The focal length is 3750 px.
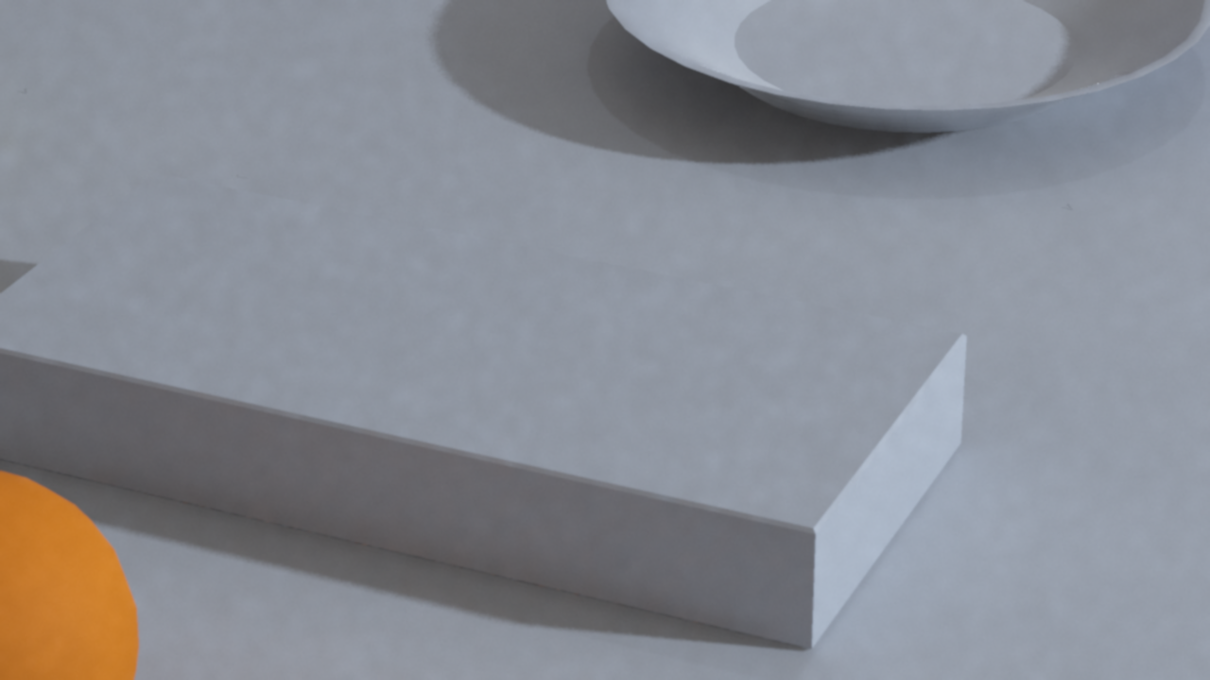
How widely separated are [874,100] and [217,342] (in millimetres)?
247

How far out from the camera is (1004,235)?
947 millimetres

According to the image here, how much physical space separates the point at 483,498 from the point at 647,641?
0.155 feet

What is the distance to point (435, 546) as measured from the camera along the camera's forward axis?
0.80 metres

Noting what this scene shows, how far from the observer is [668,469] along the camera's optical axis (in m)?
0.78

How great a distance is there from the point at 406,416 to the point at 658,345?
6.4cm

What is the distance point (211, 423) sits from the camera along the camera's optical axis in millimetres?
814

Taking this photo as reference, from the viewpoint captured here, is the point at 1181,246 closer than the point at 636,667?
No

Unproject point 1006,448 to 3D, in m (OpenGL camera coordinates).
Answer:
(0.091, -0.025, -0.851)

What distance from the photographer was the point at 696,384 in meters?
0.82

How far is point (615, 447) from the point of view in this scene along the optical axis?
2.596 ft

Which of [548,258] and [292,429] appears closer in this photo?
[292,429]

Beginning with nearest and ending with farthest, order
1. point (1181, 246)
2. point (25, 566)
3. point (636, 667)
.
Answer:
point (25, 566) → point (636, 667) → point (1181, 246)

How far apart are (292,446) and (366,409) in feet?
0.06

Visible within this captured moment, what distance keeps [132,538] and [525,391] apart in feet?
0.30

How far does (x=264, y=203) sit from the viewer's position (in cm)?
89.6

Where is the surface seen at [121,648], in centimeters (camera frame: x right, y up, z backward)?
(-9.1, -5.8, -70.7)

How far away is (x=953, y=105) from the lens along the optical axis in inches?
37.98

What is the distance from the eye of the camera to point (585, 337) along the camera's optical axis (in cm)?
83.5

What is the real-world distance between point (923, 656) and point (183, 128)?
1.036 ft

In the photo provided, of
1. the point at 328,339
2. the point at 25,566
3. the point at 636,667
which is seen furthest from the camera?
the point at 328,339

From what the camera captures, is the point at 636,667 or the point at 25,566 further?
the point at 636,667

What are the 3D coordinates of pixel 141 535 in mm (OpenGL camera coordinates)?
(-101, -43, -815)
